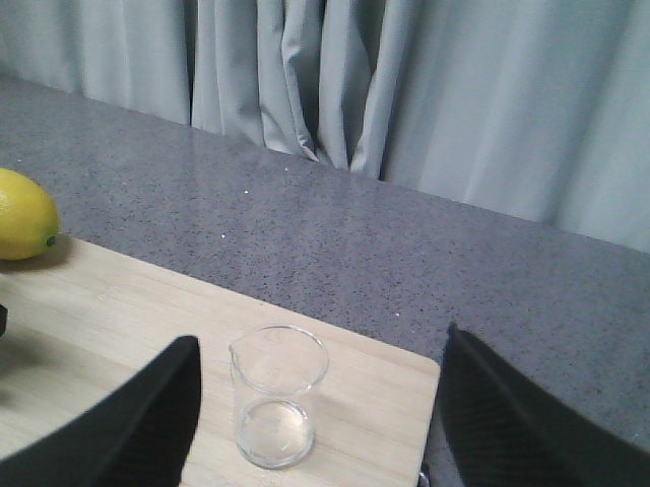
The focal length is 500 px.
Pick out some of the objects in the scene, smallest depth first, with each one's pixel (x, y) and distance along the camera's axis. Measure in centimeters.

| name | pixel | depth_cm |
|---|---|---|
| wooden board | [84, 318] | 34.1 |
| yellow fruit | [28, 217] | 35.9 |
| gray curtain | [531, 110] | 55.6 |

